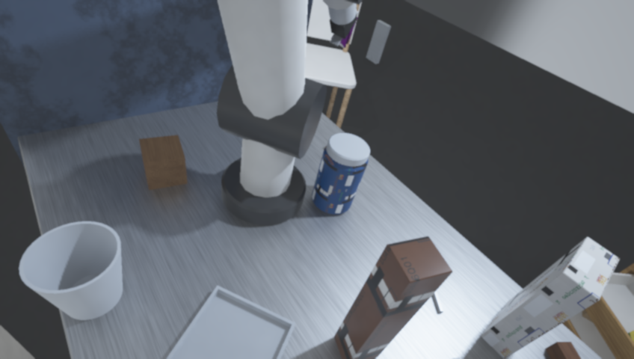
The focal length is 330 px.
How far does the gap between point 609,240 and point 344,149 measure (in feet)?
7.13

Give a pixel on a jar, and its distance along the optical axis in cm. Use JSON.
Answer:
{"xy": [340, 173], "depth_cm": 48.2}

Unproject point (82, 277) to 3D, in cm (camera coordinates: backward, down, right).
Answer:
(-39.0, 11.6, -27.7)

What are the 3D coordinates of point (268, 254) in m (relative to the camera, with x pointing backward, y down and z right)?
(-0.469, 0.107, -0.068)

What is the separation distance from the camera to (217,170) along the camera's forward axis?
571mm

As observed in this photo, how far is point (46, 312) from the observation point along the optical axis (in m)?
1.05

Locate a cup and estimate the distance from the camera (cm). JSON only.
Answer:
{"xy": [76, 266], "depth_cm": 37.8}

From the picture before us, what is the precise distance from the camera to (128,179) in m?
0.52

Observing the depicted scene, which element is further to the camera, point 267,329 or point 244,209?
point 244,209

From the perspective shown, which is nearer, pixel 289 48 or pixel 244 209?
pixel 289 48

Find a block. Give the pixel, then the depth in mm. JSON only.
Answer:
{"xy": [164, 161], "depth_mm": 487}

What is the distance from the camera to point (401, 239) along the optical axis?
0.54 m

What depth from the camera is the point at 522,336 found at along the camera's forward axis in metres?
0.40

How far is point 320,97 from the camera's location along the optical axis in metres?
0.42

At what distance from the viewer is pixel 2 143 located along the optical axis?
1.51 m

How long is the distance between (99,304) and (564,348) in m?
0.56

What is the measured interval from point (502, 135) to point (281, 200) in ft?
8.36

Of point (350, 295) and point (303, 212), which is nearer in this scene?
point (350, 295)

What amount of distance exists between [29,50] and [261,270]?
0.46 metres

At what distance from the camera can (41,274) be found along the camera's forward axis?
0.34 meters

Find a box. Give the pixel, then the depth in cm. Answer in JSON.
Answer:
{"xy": [552, 298], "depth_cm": 35.3}
